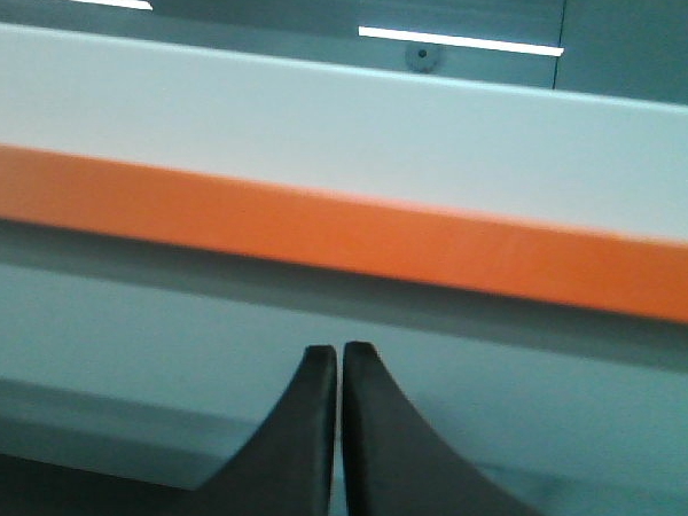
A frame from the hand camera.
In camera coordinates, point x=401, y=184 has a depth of 204 millimeters.
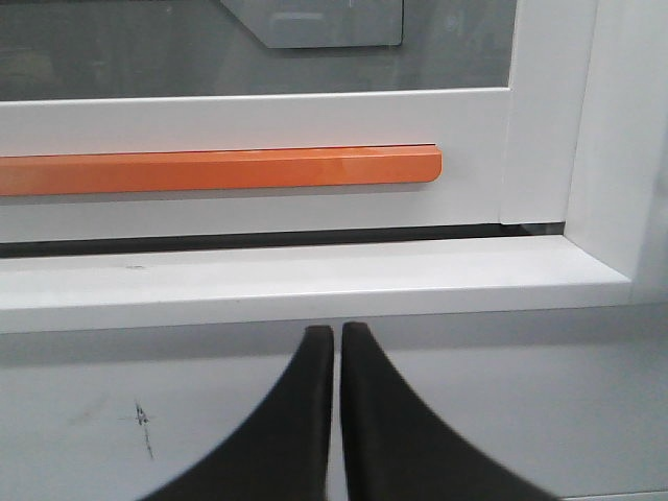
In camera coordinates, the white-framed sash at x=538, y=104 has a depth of 364 millimeters.
